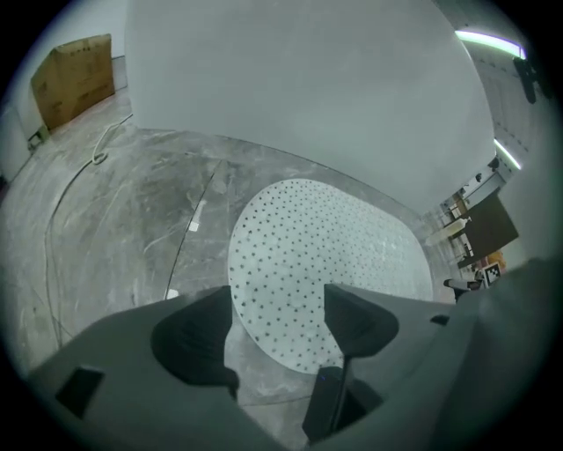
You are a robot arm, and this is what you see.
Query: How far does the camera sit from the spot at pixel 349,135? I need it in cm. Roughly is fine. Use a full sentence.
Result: The depth of the spot at pixel 349,135 is 34 cm.
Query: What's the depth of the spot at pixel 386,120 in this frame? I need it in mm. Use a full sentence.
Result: Along the camera's viewing axis, the spot at pixel 386,120 is 287 mm out.
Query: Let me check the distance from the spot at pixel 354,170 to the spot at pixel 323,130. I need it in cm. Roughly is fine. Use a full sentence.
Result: A string stretched from the spot at pixel 354,170 to the spot at pixel 323,130 would measure 18 cm.
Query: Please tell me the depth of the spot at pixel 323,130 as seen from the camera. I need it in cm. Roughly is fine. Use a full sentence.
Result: The range from the camera to the spot at pixel 323,130 is 35 cm.
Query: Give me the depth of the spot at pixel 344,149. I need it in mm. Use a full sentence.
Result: The spot at pixel 344,149 is at a depth of 374 mm.
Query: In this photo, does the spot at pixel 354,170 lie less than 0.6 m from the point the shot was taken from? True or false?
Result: true
